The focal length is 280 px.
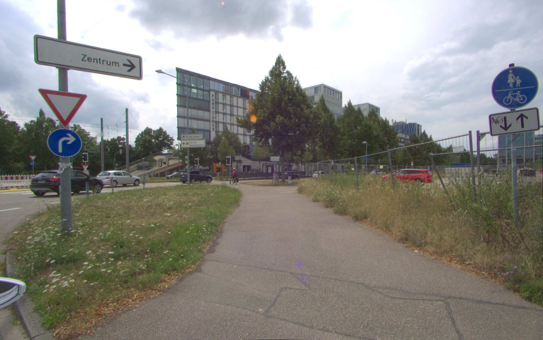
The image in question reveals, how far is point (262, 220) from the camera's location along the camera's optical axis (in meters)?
8.32

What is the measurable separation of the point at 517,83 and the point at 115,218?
8768 millimetres

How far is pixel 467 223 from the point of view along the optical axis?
196 inches

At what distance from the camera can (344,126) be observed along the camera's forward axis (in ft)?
156

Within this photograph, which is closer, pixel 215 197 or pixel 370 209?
pixel 370 209

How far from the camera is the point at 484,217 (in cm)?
388

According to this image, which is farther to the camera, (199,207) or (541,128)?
(199,207)

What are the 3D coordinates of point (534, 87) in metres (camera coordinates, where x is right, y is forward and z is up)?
(3.91, 4.13, 1.25)

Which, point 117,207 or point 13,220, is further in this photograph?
point 117,207

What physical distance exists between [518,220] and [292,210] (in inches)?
282

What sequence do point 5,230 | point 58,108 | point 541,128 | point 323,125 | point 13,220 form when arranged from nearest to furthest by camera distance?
1. point 541,128
2. point 58,108
3. point 5,230
4. point 13,220
5. point 323,125

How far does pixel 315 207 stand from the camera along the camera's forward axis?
11.0 meters

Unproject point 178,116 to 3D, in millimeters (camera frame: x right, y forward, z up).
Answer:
(-26044, 77107, 15568)

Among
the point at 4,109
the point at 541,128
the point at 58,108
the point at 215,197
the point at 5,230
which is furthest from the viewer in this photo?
the point at 4,109

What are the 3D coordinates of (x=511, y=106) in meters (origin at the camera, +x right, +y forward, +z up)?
(3.64, 4.22, 1.00)

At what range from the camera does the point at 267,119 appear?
107 feet

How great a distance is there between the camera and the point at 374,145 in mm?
45855

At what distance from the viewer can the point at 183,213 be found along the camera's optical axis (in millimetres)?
8742

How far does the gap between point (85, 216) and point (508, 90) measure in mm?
10087

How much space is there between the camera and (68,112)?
600 cm

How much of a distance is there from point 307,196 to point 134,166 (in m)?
76.5

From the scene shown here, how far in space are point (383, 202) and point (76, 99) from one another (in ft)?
24.3

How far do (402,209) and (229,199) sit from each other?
823cm
